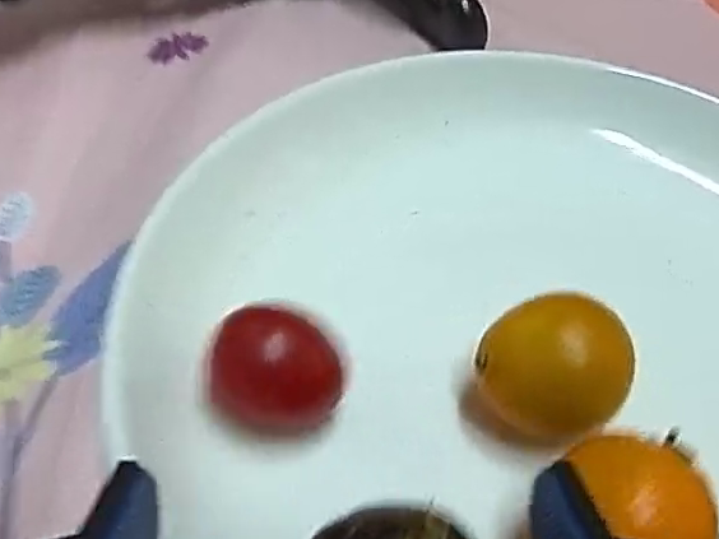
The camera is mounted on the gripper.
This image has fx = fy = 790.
**Locate a white plate with one point. (Use "null" if it's out of view.)**
(x=468, y=150)

